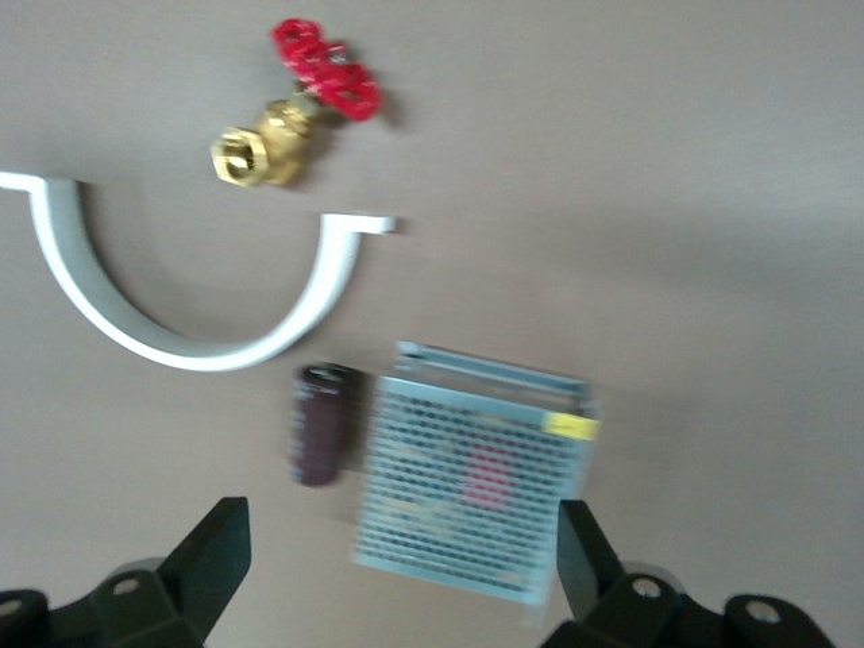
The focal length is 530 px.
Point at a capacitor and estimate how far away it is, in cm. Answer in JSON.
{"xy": [328, 390], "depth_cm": 26.8}
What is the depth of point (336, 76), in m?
0.213
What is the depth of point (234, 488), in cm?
32.0
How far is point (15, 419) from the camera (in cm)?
32.5
